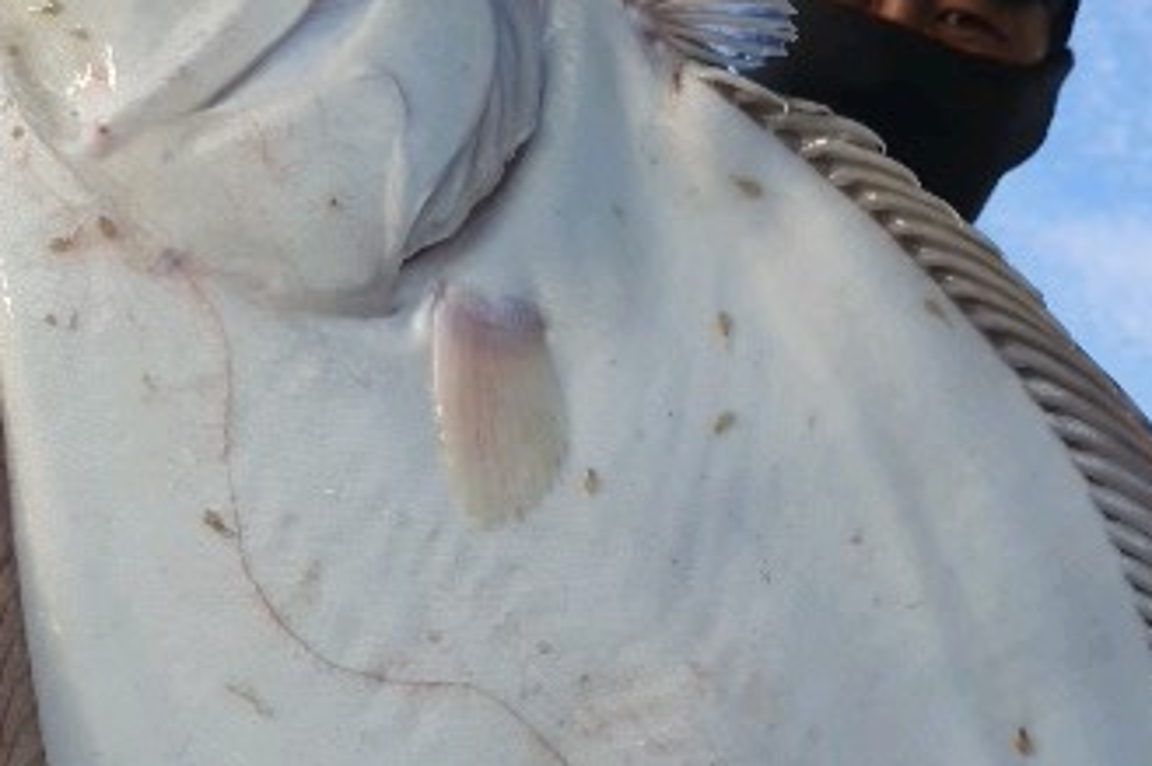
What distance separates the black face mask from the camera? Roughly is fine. 1.8 metres
